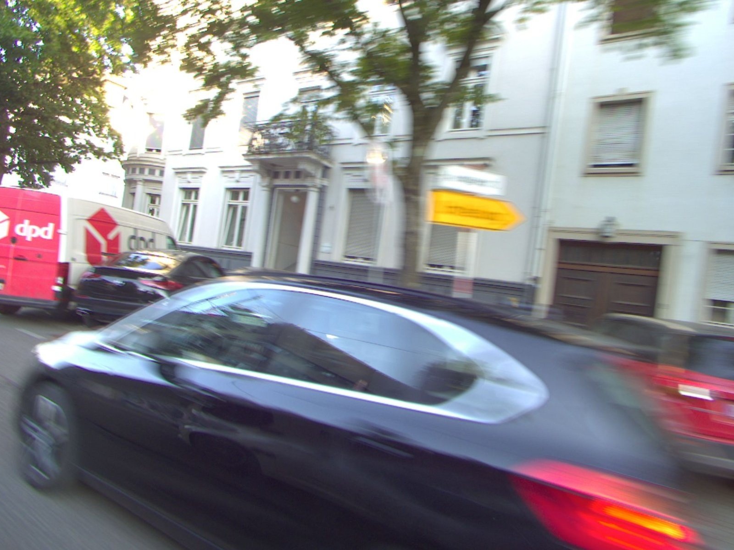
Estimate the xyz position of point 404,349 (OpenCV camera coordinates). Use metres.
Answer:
(0.27, 0.52, 3.25)

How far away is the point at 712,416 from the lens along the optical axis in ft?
12.8

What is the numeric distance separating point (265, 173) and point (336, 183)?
2.72 meters

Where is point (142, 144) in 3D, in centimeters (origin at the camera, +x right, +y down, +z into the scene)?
(-1001, -559, 2047)

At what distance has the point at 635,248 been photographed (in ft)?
32.7

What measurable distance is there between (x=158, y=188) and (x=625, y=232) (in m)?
18.5

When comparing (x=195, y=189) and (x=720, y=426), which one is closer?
(x=720, y=426)

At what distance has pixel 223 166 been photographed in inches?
669

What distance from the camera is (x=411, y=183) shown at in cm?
667

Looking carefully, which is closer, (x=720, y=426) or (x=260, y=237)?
(x=720, y=426)

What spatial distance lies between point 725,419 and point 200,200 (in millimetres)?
17314

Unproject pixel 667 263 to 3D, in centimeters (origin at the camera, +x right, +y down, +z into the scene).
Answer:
(627, -22, 938)

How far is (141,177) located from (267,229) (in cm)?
860

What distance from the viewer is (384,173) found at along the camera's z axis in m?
5.13

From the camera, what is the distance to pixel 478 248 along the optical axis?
1162 cm

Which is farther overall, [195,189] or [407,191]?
[195,189]

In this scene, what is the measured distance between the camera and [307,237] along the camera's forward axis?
1424cm

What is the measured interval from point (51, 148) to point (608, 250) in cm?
2193

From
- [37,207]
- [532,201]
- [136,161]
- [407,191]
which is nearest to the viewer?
[407,191]

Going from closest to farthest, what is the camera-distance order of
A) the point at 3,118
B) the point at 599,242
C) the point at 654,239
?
1. the point at 654,239
2. the point at 599,242
3. the point at 3,118

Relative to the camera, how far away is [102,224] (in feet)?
32.1

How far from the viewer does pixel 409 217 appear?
6.75 m

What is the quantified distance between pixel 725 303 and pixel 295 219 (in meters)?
12.7
